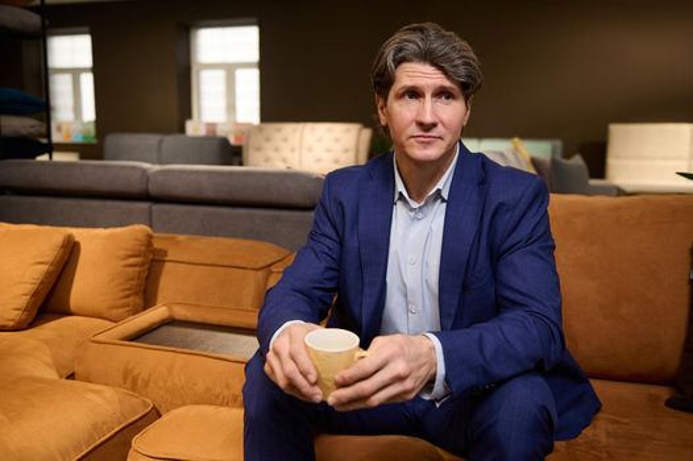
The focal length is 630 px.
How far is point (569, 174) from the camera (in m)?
4.871
